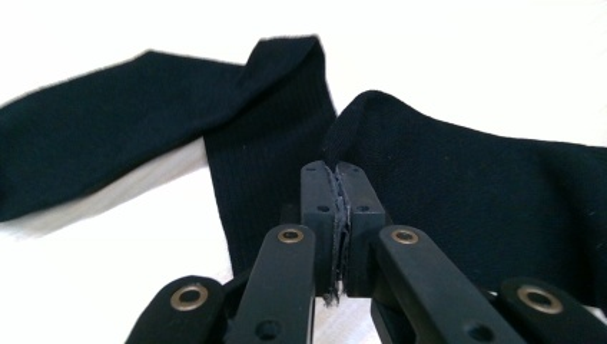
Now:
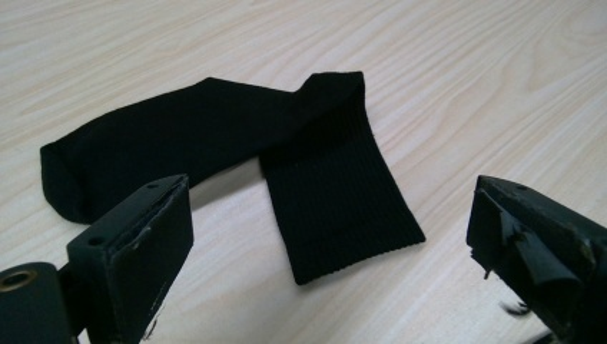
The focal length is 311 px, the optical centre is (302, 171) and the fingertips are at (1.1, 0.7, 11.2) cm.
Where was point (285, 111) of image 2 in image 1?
[231, 85]
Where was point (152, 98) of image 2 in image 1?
[83, 76]
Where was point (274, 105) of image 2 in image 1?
[219, 79]
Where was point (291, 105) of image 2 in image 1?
[238, 79]
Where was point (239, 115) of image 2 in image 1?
[180, 91]
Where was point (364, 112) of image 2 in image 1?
[324, 85]
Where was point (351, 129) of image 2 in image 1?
[310, 104]
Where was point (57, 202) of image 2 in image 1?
out of view
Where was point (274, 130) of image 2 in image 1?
[218, 107]
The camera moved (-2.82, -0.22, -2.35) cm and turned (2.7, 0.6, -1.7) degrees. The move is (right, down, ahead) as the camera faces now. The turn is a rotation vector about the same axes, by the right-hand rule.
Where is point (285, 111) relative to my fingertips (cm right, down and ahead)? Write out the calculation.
Match in image 1: (231, 85)
Lens distortion: small
With the camera's turn undone = (231, 85) rotated by (-2.7, -0.6, 1.7) degrees = (231, 98)
Shift in x = 231 − 285 = -54 px
Pixels from centre = 231 − 302 = -71 px
Depth = (focal length × move right − pixels from centre × move ahead) ÷ shift = (311 × (-2.82) − (-71) × (-2.35)) ÷ (-54) = (-877.02 − 166.85) ÷ (-54) = -1043.87 ÷ (-54) = 19.3 cm
Right of the camera = (x − centre x) × depth ÷ focal length = (285 − 302) × 19.3 ÷ 311 = -1.1 cm
Down from the camera = (y − centre y) × depth ÷ focal length = (111 − 171) × 19.3 ÷ 311 = -3.7 cm
Offset = (right, down, depth) − fingertips = (-1.1, -3.7, 19.3) − (1.1, 0.7, 11.2) = (-2.2, -4.4, 8.1) cm
Between the fingers? no
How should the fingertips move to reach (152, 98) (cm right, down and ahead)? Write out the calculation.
Match in image 1: (83, 76)
Lens distortion: small
With the camera's turn undone = (83, 76) rotated by (-2.7, -0.6, 1.7) degrees = (84, 85)
Shift in x = 84 − 152 = -68 px
Pixels from centre = 84 − 302 = -218 px
Depth = (focal length × move right − pixels from centre × move ahead) ÷ shift = (311 × (-2.82) − (-218) × (-2.35)) ÷ (-68) = (-877.02 − 512.3) ÷ (-68) = -1389.32 ÷ (-68) = 20.4 cm
Right of the camera = (x − centre x) × depth ÷ focal length = (152 − 302) × 20.4 ÷ 311 = -9.8 cm
Down from the camera = (y − centre y) × depth ÷ focal length = (98 − 171) × 20.4 ÷ 311 = -4.8 cm
Offset = (right, down, depth) − fingertips = (-9.8, -4.8, 20.4) − (1.1, 0.7, 11.2) = (-10.9, -5.5, 9.2) cm
Between the fingers? no
